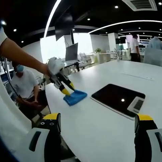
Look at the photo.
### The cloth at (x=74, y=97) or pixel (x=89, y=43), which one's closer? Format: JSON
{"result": "cloth at (x=74, y=97)"}

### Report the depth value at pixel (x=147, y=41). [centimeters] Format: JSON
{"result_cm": 319}

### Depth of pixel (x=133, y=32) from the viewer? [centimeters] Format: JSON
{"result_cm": 372}

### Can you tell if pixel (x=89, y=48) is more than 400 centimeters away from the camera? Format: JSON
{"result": true}

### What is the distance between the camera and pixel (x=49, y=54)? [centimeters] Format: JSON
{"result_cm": 384}

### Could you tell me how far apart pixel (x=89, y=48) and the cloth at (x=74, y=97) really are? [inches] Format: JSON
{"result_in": 211}

